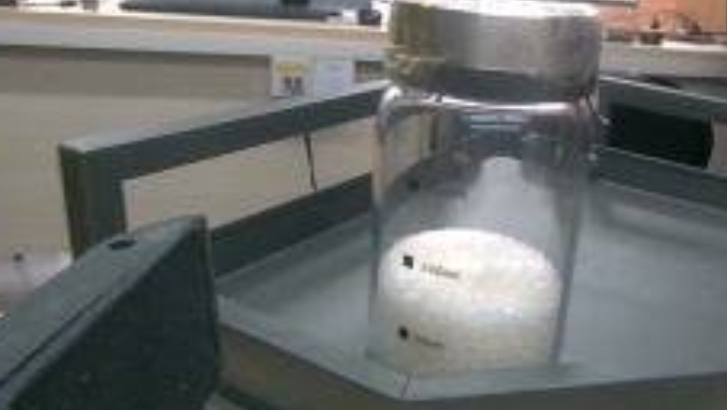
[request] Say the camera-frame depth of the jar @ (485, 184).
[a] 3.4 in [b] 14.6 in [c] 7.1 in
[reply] [c] 7.1 in
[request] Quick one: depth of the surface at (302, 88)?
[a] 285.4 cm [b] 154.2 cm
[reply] [b] 154.2 cm
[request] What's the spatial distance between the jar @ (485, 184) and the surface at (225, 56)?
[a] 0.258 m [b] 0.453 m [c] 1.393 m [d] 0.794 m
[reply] [c] 1.393 m
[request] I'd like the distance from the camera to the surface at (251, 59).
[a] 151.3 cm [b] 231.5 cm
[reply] [a] 151.3 cm
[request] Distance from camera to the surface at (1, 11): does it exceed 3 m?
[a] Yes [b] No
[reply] [b] No
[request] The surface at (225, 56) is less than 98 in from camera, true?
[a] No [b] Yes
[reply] [b] Yes
